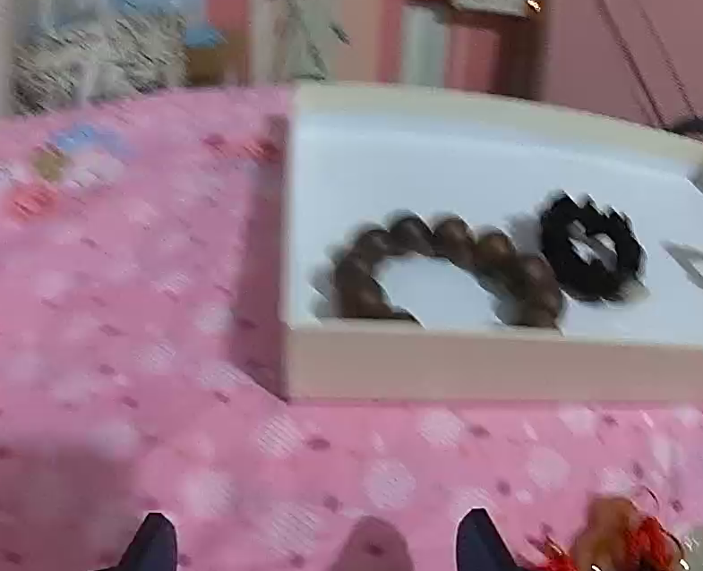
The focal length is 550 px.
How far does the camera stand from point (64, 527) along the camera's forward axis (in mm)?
127

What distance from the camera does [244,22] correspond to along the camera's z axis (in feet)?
3.136

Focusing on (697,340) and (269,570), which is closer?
(269,570)

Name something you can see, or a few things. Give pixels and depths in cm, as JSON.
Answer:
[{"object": "tray", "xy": [495, 370], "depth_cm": 16.8}]

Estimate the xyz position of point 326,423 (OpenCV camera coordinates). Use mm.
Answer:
(-8, 43, 167)

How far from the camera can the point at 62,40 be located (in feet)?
1.824

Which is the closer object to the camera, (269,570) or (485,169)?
(269,570)

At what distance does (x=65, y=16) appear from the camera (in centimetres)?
84.0

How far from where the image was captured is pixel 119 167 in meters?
0.299

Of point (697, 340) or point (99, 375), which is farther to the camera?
point (697, 340)

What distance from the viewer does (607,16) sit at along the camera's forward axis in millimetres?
879

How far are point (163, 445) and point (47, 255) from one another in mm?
127

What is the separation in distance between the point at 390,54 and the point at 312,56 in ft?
0.488

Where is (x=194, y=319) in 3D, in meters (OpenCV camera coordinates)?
(-0.059, 0.012, 0.203)

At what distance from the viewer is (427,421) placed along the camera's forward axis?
0.563 ft

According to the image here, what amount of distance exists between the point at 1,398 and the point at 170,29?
1.965 ft

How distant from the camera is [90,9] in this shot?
0.835 metres

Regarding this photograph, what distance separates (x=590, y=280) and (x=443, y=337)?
0.109 m
